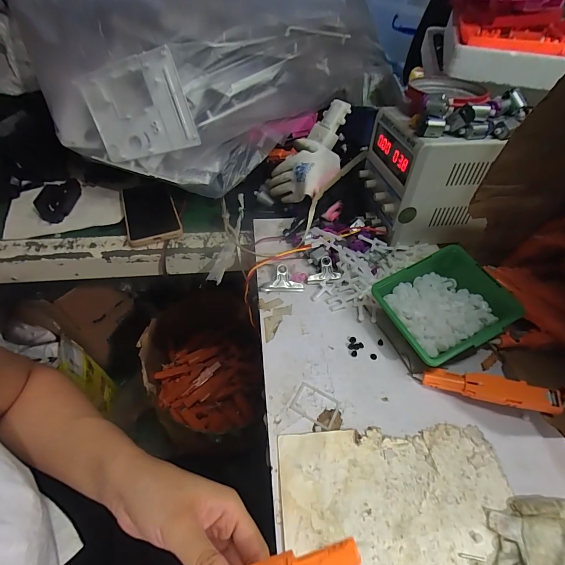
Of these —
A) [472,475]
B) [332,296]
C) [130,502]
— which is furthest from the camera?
[332,296]

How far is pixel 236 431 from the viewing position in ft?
2.106

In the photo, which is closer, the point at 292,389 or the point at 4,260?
the point at 292,389

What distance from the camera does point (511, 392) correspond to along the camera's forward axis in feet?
1.060

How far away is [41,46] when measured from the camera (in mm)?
444

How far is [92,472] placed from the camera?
0.262 metres

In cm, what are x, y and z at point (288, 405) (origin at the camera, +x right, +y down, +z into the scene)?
(0.6, 12.7, 34.2)

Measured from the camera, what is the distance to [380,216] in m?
0.472

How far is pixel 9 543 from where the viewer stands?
0.678ft

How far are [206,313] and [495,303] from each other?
2.087 ft

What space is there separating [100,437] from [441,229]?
17.89 inches

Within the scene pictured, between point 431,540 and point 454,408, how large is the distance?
121mm

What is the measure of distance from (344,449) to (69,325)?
833 mm

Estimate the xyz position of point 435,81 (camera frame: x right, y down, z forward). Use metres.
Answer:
(0.204, -0.266, 0.442)

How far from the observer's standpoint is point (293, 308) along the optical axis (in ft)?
1.363

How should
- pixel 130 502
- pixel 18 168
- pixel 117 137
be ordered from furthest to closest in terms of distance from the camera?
pixel 18 168, pixel 117 137, pixel 130 502

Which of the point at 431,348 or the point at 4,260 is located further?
the point at 4,260

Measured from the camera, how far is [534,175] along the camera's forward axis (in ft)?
1.182

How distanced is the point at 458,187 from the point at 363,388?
10.56 inches

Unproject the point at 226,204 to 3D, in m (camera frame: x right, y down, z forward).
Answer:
(-0.094, -0.132, 0.565)

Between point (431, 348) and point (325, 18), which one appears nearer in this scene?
point (431, 348)

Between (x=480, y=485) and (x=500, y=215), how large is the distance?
0.296 m

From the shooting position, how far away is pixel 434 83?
0.437 m
